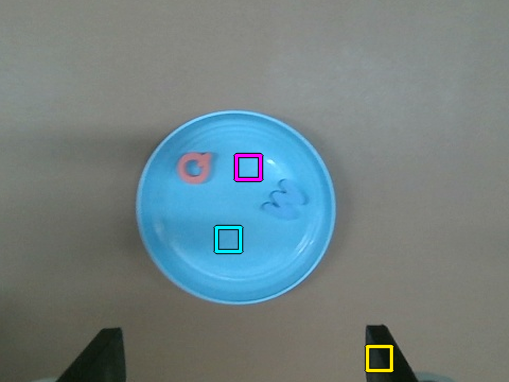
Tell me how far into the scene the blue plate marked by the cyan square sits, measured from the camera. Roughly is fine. Approx. 44 cm.
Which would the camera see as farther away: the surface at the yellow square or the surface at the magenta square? The surface at the magenta square.
